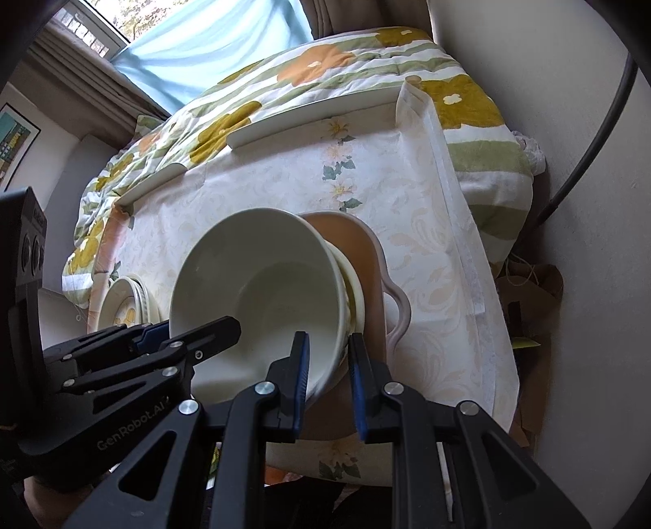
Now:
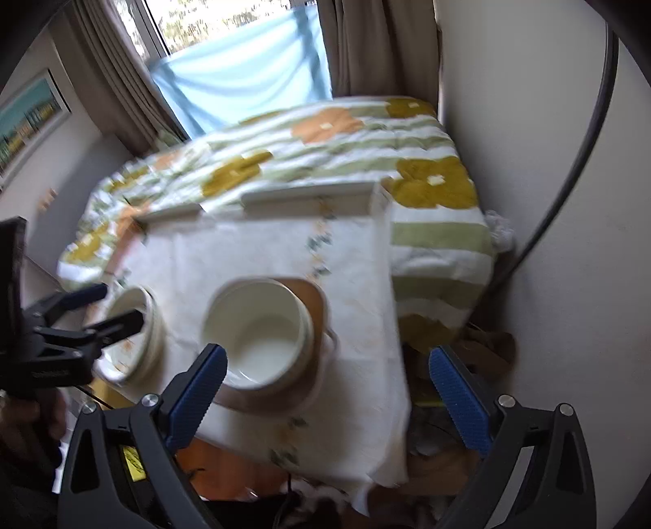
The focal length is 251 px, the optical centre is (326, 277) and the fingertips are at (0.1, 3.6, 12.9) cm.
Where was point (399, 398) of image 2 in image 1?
[501, 370]
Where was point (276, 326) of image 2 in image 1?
[291, 281]
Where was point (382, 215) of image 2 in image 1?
[418, 121]
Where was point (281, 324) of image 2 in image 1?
[300, 276]
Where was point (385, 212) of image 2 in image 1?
[422, 117]
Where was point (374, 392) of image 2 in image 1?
[455, 366]
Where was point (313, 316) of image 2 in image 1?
[354, 263]
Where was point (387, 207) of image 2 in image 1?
[423, 111]
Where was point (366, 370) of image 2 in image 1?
[439, 335]
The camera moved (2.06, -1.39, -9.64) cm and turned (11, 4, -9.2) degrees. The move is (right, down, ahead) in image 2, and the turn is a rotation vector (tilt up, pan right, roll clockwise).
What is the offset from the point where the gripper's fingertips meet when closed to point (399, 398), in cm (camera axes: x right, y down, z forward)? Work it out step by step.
Match in image 1: (501, 370)
Lens distortion: too large to triangulate
Depth ≈ 22.4 cm
Right of the camera ≈ 7.4 cm
Down from the camera ≈ 12.2 cm
Offset = (right, down, depth) − fingertips = (7.4, 12.2, 22.4) − (0.1, 3.6, 12.9) = (7.3, 8.6, 9.5) cm
Between the fingers? no
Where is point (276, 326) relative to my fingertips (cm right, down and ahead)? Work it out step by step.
Match in image 1: (291, 281)
Lens distortion: too large to triangulate
Depth ≈ 27.1 cm
Right of the camera ≈ -5.6 cm
Down from the camera ≈ 5.4 cm
Offset = (right, down, depth) − fingertips = (-5.6, 5.4, 27.1) − (0.1, 3.6, 12.9) = (-5.7, 1.8, 14.2) cm
Between the fingers? no
